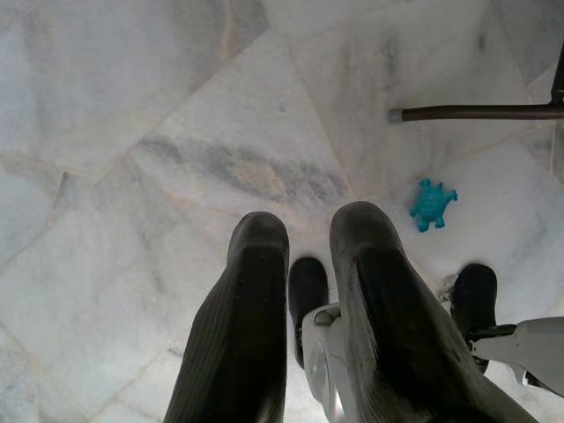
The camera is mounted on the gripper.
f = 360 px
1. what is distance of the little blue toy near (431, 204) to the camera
The little blue toy near (431, 204) sits about 63.8 cm away.
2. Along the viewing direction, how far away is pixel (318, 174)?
The camera is 65.9 cm from pixel (318, 174).
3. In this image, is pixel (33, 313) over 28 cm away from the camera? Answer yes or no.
Yes.
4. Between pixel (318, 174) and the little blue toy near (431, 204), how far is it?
Close to 20.9 cm.
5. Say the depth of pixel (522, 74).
Roughly 66.4 cm.
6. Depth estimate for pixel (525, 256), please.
Pixel (525, 256) sits about 65.2 cm away.
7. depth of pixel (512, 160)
65.8 cm, roughly.
